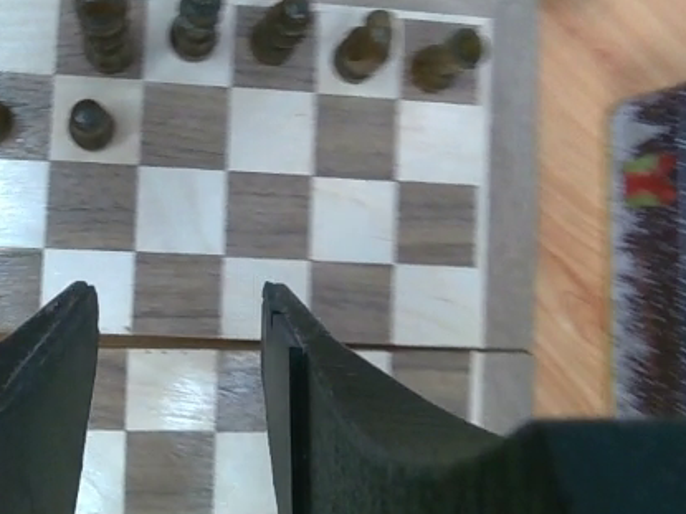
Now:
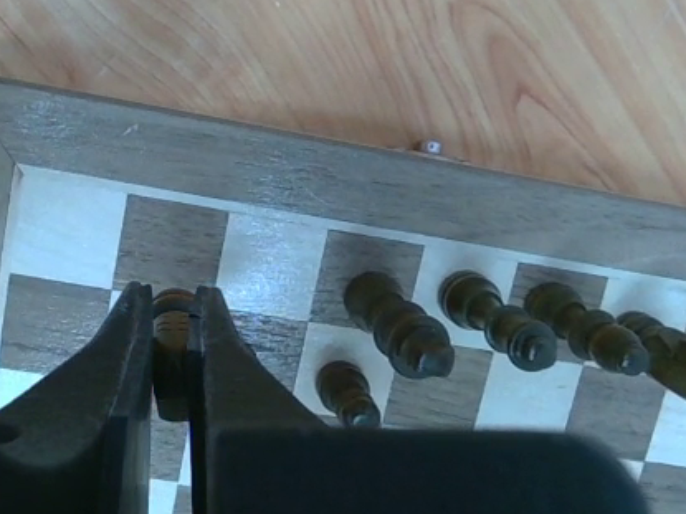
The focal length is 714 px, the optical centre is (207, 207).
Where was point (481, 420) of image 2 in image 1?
[233, 154]
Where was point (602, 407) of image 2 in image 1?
[343, 131]
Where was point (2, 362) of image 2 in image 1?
out of view
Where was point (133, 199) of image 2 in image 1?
out of view
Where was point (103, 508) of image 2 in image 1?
on the gripper
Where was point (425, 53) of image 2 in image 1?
out of view
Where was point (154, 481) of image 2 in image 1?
on the gripper
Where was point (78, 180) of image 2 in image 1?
out of view
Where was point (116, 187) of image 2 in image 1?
out of view
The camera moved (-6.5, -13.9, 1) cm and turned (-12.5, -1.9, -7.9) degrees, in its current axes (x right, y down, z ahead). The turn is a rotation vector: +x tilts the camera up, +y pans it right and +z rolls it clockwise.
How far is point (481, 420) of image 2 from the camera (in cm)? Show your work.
In image 1: (233, 154)
Lens distortion: small
Without the rotation = (233, 154) rotated by (12.5, 1.9, 7.9) degrees = (277, -2)
Disparity in y = -2 - 420 = -422 px
Pixels from centre = -2 - 207 = -209 px
Depth = (focal length × move down - pixels from centre × move ahead) / disparity = (714 × (-13.9) - (-209) × 1) / (-422) = (-9924.6 - (-209)) / (-422) = -9715.6 / (-422) = 23.0 cm
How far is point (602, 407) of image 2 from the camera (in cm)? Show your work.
In image 1: (343, 131)
Lens distortion: small
Without the rotation = (343, 131) rotated by (12.5, 1.9, 7.9) degrees = (395, -11)
Disparity in y = -11 - 407 = -418 px
Pixels from centre = -11 - 207 = -218 px
Depth = (focal length × move down - pixels from centre × move ahead) / disparity = (714 × (-13.9) - (-218) × 1) / (-418) = (-9924.6 - (-218)) / (-418) = -9706.6 / (-418) = 23.2 cm
